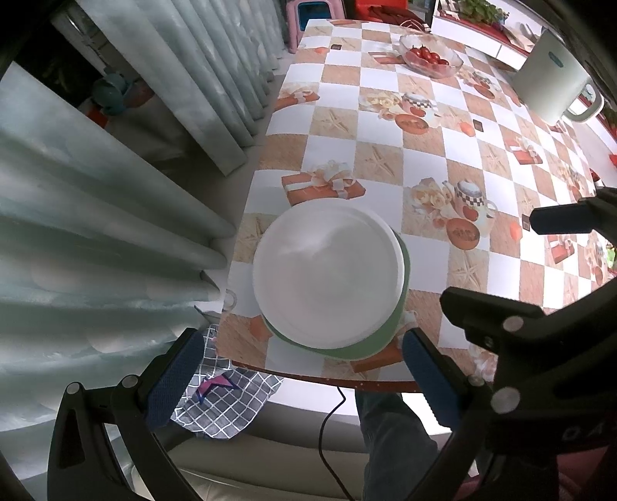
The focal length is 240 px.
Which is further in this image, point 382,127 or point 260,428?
point 260,428

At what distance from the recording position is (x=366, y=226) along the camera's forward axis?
0.209 m

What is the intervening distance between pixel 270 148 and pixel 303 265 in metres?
0.176

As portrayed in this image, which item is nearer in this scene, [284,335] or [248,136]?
[284,335]

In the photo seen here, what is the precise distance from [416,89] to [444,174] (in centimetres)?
17.6

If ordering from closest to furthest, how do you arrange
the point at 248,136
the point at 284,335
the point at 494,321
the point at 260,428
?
the point at 494,321
the point at 284,335
the point at 260,428
the point at 248,136

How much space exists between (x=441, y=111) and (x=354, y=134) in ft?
0.548

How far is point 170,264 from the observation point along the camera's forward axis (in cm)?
61.8

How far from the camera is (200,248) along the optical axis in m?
0.721

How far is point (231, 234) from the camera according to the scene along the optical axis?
0.884m

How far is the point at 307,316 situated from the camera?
0.220m

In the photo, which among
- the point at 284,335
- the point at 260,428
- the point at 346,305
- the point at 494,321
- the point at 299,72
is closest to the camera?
the point at 494,321

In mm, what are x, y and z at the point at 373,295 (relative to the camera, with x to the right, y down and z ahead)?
(64, 29, 206)

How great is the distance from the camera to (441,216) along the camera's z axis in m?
0.256

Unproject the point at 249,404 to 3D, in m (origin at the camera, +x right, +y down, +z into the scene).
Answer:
(-0.170, 0.447, 0.641)

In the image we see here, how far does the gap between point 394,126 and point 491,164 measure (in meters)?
0.165

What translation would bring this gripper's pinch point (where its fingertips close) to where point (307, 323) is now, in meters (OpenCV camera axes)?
(0.004, 0.020, 0.079)

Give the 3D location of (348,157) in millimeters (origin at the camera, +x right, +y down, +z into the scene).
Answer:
(59, -137, 283)

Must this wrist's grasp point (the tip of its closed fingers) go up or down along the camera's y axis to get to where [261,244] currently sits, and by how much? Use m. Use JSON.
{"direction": "up", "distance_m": 0.051}

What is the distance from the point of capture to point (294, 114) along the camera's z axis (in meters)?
0.305

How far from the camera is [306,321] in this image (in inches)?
8.37

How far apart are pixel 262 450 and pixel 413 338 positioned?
0.739 meters

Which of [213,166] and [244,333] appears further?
[213,166]

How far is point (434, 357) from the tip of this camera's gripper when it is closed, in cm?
7.4

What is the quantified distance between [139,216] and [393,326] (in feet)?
1.816

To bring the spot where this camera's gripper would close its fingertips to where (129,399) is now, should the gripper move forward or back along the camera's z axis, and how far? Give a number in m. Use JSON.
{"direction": "back", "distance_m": 0.076}

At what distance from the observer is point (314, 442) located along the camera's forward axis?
678 mm
